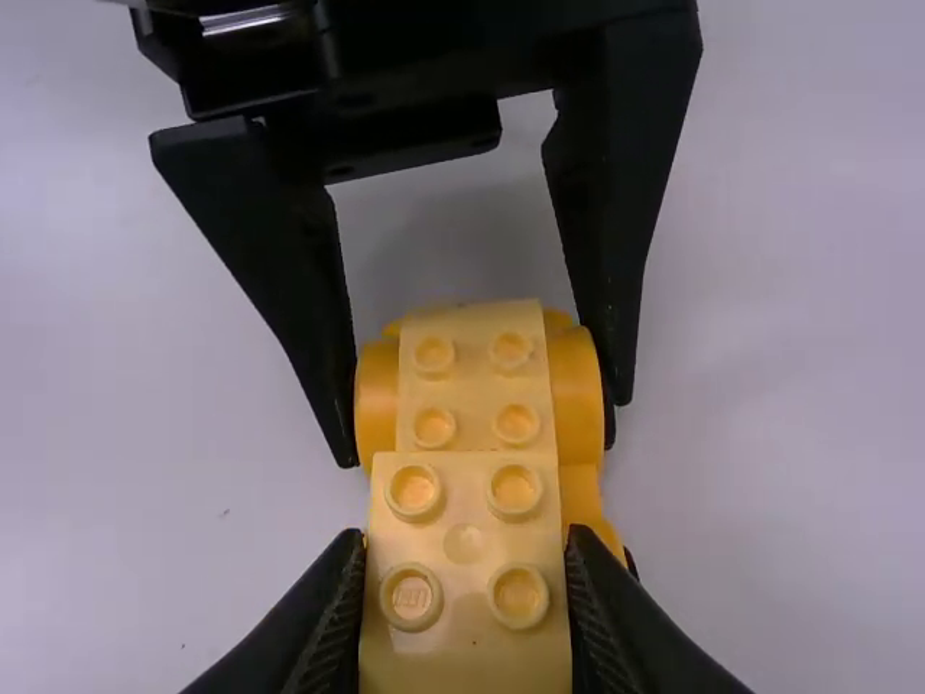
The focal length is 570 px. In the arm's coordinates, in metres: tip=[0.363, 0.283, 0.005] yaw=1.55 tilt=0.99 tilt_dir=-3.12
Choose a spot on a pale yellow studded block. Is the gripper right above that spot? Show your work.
Pale yellow studded block: pixel (463, 609)
Going straight down, the gripper lands at: (468, 561)
Gap right in the image ≈ -0.001 m
Gap up in the image ≈ -0.008 m
Image right, in the arm's axes = (cos(yaw), sin(yaw)) = (cos(1.55), sin(1.55)) = (0.021, 1.000)
Image up, in the arm's axes = (-sin(yaw), cos(yaw)) = (-1.000, 0.021)
Move = gap right × image right + gap up × image up = -0.001 × (0.021, 1.000) + (-0.008) × (-1.000, 0.021) = (0.008, -0.001) m
Target = tip + move = (0.363, 0.283) + (0.008, -0.001) = (0.371, 0.282) m
Distance to move = √(0.008² + (-0.001)²) = 0.008 m
Lined up (within 0.02 m)? 0.008 < 0.02, so yes
